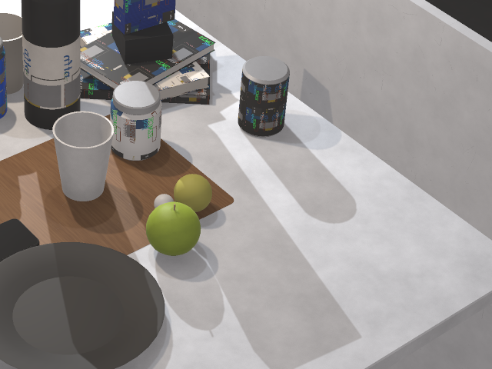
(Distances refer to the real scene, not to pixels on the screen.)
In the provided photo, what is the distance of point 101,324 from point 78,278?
0.094 m

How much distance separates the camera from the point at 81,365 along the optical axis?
1917 millimetres

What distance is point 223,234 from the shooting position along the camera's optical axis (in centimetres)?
215.4

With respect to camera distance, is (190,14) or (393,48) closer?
(393,48)

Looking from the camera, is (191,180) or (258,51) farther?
(258,51)

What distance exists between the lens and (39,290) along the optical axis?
6.664ft

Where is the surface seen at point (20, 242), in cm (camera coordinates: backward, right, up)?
(-209.6, -31.9, -8.2)

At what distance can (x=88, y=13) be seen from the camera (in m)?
2.574

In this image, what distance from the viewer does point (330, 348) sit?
78.43 inches

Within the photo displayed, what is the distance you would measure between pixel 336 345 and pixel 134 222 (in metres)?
0.366

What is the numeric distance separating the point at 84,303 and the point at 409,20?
0.697 metres

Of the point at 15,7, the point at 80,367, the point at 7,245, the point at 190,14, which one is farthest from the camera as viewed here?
the point at 190,14

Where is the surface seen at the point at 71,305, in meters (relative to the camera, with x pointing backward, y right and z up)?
(-2.013, -0.237, -0.165)

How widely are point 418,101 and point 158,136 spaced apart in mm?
426

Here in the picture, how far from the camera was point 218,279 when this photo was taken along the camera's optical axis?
208.0cm

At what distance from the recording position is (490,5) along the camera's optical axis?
4.204 metres

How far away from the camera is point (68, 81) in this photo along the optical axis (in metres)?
2.269

